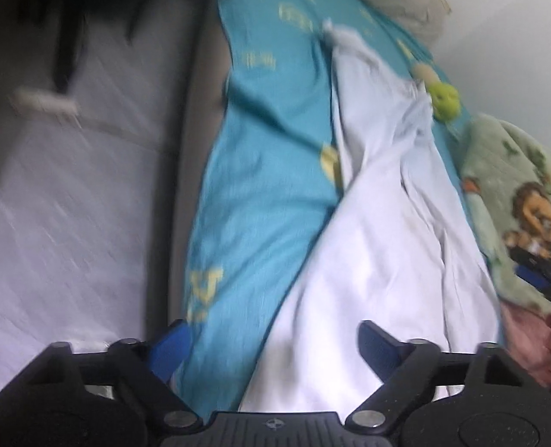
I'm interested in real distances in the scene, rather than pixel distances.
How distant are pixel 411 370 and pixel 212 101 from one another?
0.373 m

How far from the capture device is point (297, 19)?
575 mm

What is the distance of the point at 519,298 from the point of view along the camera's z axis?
0.469 metres

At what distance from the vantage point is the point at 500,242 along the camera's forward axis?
546mm

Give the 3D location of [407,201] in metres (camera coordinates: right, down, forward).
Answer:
(0.160, -0.029, 0.371)

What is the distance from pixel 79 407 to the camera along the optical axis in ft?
0.173

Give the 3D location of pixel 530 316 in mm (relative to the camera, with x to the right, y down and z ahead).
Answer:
(483, 164, 450)

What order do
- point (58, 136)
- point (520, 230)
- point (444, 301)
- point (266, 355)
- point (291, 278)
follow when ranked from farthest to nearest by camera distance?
1. point (58, 136)
2. point (520, 230)
3. point (444, 301)
4. point (291, 278)
5. point (266, 355)

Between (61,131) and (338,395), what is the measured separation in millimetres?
768

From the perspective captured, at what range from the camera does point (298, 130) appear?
0.353 metres

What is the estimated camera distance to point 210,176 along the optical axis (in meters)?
0.321

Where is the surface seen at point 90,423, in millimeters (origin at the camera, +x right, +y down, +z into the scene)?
(-38, 40, 49)

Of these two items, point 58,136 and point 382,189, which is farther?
point 58,136

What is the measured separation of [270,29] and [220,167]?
337mm

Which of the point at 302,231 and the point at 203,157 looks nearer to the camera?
the point at 302,231

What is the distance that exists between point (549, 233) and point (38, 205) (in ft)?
3.507

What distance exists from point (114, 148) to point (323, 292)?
63.7 cm

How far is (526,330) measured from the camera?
1.446ft

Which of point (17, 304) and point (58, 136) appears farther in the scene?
point (58, 136)

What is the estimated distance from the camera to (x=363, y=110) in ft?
1.401

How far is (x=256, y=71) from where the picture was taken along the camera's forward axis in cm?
39.9

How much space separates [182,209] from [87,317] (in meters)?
0.349

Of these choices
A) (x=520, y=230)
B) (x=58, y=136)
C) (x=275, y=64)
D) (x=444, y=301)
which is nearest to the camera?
(x=444, y=301)
